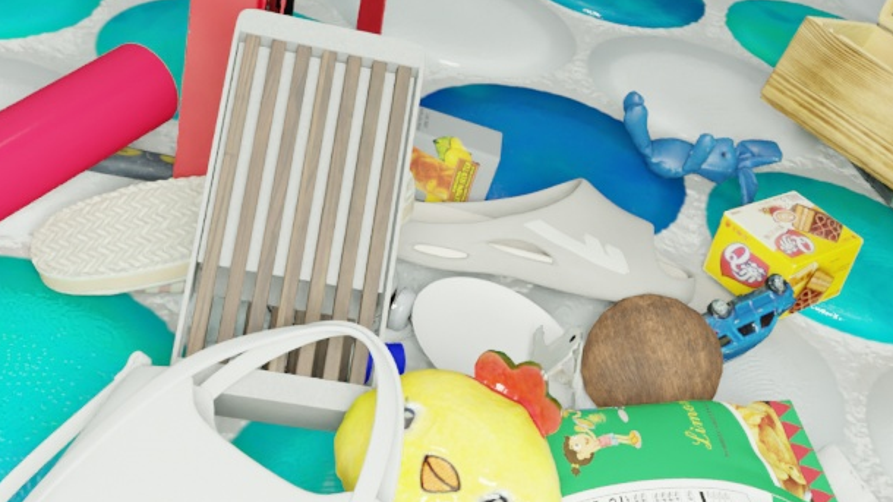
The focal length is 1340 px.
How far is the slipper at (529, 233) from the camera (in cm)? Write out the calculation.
Edge pixels: (402, 224), (696, 279)
True size parallel to the image plane ≈ 23.4 cm
Size in the image = √((696 - 402)² + (279 - 224)²) = 299 px
Distance = focal length · true size / size in the image = 1340 · 23.4 / 299 = 104.9 cm
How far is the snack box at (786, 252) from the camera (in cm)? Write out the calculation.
Edge pixels: (720, 221), (846, 278)
True size parallel to the image plane ≈ 11.9 cm
Size in the image = √((846 - 720)² + (278 - 221)²) = 138 px
Distance = focal length · true size / size in the image = 1340 · 11.9 / 138 = 115.6 cm
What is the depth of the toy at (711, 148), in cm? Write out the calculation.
Edge pixels: (623, 102), (781, 159)
True size parallel to the image plane ≈ 15.8 cm
Size in the image = √((781 - 623)² + (159 - 102)²) = 168 px
Distance = focal length · true size / size in the image = 1340 · 15.8 / 168 = 126.0 cm
